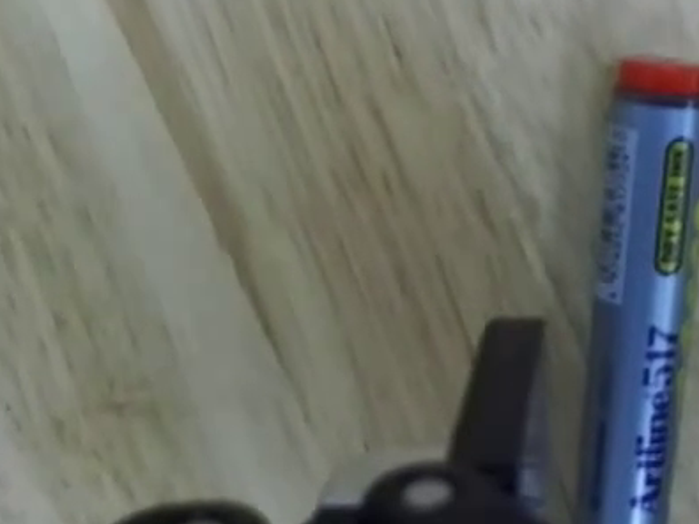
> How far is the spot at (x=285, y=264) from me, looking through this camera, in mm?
Roughly 253 mm from the viewpoint.
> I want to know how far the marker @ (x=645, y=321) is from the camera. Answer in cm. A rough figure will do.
I'd estimate 23 cm.
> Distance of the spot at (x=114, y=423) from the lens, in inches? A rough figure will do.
I'd estimate 10 in.
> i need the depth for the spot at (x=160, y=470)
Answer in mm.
Roughly 266 mm.
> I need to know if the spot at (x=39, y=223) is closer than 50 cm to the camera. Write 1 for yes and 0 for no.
1
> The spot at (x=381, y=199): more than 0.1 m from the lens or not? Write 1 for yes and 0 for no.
1
